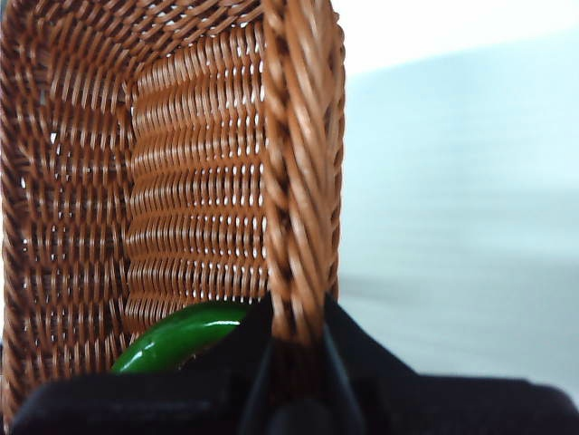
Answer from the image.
Euclidean the spot at x=221, y=132–the spot at x=231, y=298 (centimeters):
8.5
which farther the spot at x=562, y=95 or the spot at x=46, y=304:
spot at x=562, y=95
the spot at x=221, y=132 observed depth (centimeters):
21.3
farther one between the spot at x=547, y=336 and the spot at x=269, y=50:
spot at x=547, y=336
the spot at x=231, y=298 z distance from camera (centimeters):
19.5
Euclidean distance the spot at x=562, y=95 to the spot at x=46, y=304 (centimeters):
34.8
depth to the spot at x=237, y=105 (centimeters):
20.8
